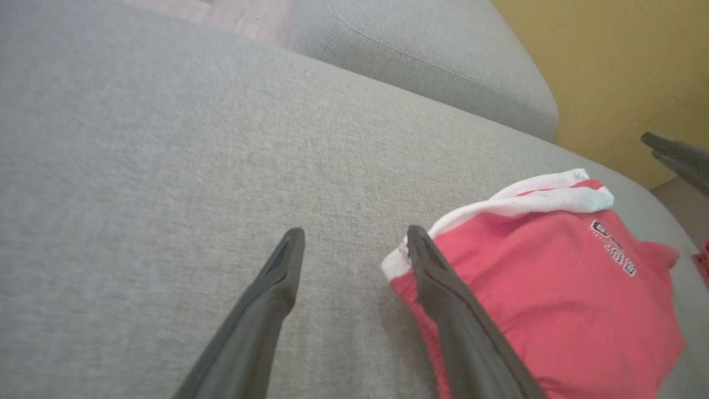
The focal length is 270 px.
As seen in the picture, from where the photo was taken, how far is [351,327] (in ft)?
0.415

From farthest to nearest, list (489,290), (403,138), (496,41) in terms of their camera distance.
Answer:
(496,41) → (403,138) → (489,290)

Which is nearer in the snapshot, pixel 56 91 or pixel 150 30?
pixel 56 91

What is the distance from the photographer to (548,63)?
0.668m

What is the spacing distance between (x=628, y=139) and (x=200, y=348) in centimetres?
77.1

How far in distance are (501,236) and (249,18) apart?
1.088 metres

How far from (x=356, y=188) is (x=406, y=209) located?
1.40 inches

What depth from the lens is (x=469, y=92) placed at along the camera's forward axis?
1.573ft

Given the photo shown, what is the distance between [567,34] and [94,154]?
91.8cm

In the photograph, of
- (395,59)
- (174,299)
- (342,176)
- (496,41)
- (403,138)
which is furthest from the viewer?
(496,41)

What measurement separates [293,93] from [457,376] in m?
0.198

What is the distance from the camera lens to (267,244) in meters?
0.132

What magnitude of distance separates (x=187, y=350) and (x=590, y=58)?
2.801 feet

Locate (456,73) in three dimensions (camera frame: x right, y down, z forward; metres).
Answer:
(0.176, -0.237, 0.461)

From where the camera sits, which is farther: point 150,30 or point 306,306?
point 150,30

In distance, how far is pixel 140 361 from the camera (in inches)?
3.72

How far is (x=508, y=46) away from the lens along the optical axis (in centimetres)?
59.1

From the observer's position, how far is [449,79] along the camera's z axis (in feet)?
1.514

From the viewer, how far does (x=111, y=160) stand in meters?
0.126

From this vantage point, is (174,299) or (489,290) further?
(489,290)

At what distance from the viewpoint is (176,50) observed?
0.597 feet

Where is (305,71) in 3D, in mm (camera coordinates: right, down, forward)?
(-40, -116, 223)

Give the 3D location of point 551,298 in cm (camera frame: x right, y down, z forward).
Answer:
(10.2, 4.5, 13.6)
